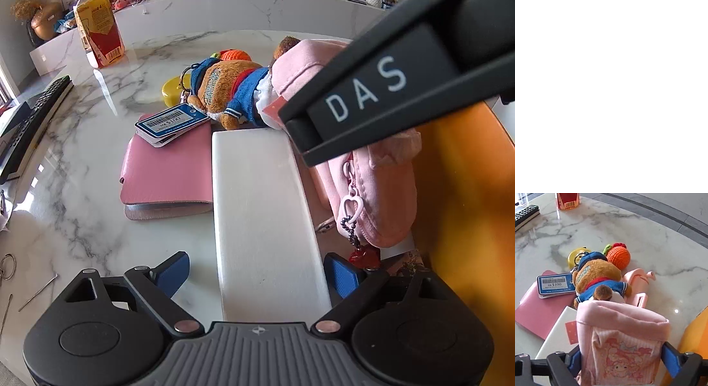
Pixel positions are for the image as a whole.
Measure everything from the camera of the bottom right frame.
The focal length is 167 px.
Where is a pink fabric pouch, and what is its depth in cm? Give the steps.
Position in the image: (625, 347)
Edge pixels: (579, 346), (663, 343)
Apparent size = √((663 - 579)² + (346 - 343)²) = 84 px
Real size ≈ 5.9 cm
Depth = focal length · real size / apparent size = 167 · 5.9 / 84 = 11.7 cm
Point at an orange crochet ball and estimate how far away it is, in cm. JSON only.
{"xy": [617, 256], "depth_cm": 26.4}
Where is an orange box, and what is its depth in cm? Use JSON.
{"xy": [705, 331], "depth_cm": 16.1}
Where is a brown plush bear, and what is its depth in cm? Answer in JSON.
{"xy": [598, 280], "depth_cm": 20.8}
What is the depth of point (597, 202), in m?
0.430
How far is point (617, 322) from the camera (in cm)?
10.6
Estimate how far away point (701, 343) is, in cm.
15.5
